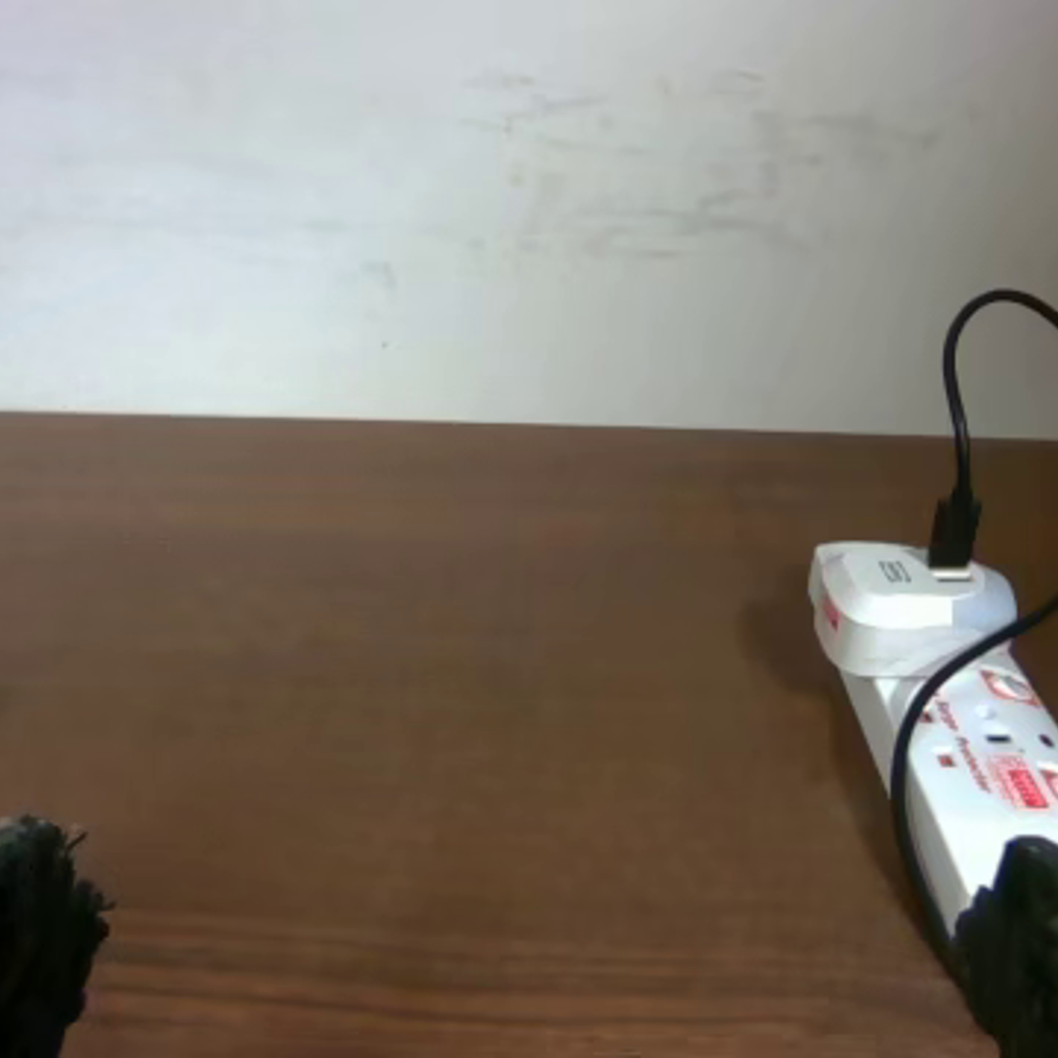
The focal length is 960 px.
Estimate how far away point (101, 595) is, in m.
0.441
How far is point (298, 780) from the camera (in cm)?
34.0
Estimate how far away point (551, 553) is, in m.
0.486
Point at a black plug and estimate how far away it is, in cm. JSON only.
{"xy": [953, 518], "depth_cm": 36.0}
